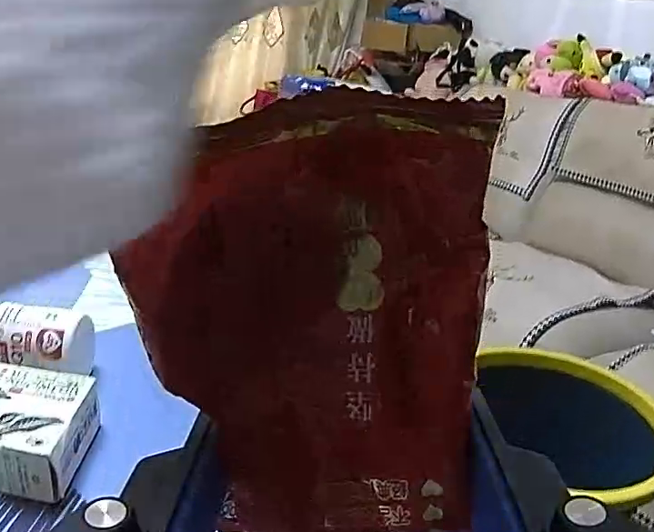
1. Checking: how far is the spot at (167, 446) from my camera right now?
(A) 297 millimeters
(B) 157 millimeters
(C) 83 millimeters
(A) 297 millimeters
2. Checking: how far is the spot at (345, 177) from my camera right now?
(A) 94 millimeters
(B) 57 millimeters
(A) 94 millimeters
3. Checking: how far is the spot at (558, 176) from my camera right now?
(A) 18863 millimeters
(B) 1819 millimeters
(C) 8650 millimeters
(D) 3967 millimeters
(B) 1819 millimeters
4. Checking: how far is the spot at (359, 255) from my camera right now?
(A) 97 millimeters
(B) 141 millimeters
(A) 97 millimeters
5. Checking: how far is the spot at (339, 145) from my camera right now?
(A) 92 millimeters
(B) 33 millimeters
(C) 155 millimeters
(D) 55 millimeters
(A) 92 millimeters
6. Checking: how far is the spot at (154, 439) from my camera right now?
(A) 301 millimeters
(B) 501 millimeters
(A) 301 millimeters
